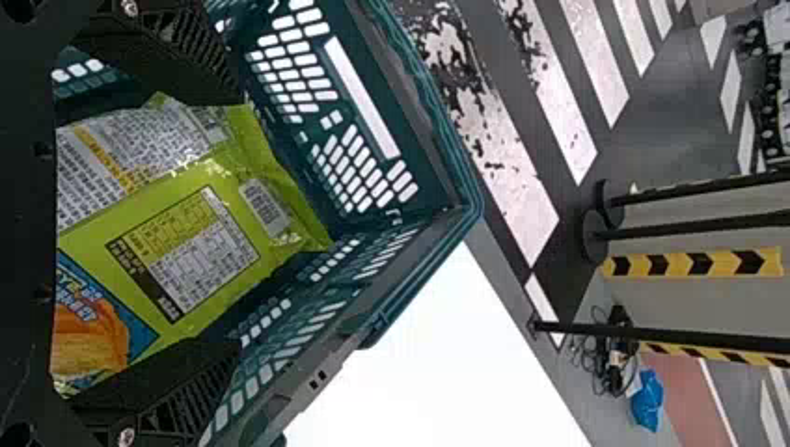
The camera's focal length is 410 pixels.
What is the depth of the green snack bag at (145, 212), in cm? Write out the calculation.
Real size ≈ 13.8 cm
Opposite edges: (100, 118), (201, 328)
Size in the image = √((201 − 100)² + (328 − 118)²) = 233 px
Distance from the camera = focal length × real size / size in the image = 410 × 13.8 / 233 = 24.3 cm
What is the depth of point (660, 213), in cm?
254.4
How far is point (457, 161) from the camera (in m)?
0.246
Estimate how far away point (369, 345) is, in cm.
20.0
